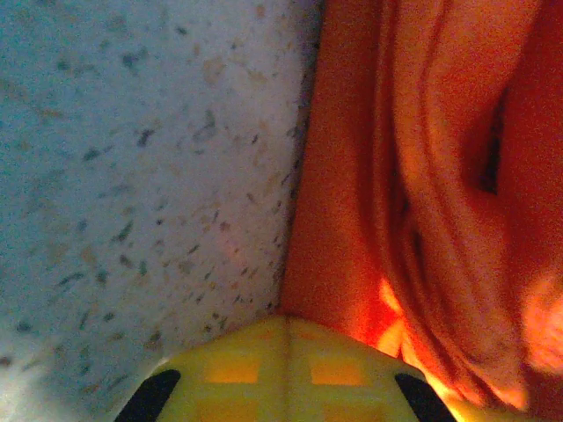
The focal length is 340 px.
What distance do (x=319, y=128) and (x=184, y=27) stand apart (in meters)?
0.032

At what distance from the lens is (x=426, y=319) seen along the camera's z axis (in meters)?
0.078

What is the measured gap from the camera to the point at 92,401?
5.7 cm

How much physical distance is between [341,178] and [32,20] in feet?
0.177

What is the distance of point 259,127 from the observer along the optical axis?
6.2cm

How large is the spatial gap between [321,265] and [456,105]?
0.043 m

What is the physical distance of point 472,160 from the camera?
0.237 feet

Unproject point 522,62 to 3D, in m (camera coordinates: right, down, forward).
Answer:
(0.046, -0.028, 0.064)

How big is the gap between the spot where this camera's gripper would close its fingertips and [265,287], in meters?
0.019

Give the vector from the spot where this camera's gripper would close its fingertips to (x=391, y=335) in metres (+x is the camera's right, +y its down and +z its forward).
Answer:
(0.029, 0.000, 0.001)

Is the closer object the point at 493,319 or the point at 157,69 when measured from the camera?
the point at 157,69

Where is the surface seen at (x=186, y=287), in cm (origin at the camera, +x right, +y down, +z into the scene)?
(-1.7, 1.4, 6.3)

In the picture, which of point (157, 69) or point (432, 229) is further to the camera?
point (432, 229)

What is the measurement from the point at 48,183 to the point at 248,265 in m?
0.043

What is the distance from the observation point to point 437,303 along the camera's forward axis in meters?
0.075

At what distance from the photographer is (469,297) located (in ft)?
0.232

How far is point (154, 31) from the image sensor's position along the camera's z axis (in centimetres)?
4.2

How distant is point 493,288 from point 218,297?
0.185 feet

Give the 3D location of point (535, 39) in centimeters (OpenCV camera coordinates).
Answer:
(4.6, -3.1, 6.2)

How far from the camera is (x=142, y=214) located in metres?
0.050

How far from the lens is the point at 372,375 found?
0.062m

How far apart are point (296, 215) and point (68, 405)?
5.3 centimetres

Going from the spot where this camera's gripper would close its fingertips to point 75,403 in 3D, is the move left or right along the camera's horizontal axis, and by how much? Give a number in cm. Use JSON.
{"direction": "left", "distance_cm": 3.4}

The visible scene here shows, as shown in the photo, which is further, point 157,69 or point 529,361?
point 529,361
